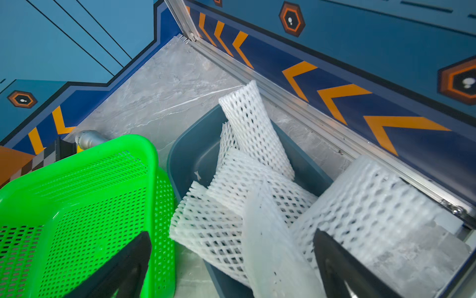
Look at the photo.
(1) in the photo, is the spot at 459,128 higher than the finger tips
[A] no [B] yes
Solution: B
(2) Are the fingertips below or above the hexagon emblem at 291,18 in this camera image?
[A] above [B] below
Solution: B
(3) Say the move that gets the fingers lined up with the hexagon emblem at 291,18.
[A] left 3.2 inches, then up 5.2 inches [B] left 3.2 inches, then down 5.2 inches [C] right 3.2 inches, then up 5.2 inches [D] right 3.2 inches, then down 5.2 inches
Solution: C
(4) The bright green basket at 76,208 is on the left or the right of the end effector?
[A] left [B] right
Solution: A
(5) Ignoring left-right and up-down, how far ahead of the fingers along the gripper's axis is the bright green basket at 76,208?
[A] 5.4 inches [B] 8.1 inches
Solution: B
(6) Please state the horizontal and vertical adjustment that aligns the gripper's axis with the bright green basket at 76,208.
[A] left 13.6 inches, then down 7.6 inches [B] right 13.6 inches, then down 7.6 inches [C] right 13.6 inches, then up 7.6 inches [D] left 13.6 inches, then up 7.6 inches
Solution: A
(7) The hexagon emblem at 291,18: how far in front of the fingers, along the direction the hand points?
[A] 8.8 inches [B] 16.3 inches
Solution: A
